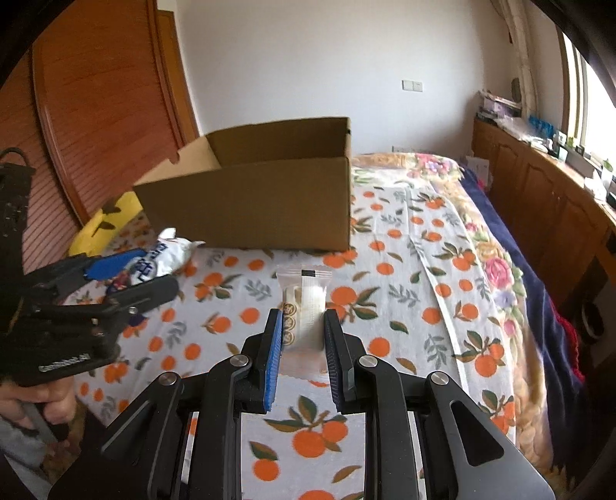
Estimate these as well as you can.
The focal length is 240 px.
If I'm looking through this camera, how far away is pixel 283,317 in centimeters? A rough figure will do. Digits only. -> 11
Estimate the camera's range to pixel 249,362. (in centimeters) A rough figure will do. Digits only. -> 8
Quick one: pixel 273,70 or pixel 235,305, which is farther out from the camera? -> pixel 273,70
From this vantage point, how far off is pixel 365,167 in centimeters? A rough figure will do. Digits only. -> 110
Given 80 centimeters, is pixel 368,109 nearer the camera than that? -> No
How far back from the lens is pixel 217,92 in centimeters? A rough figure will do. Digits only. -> 166
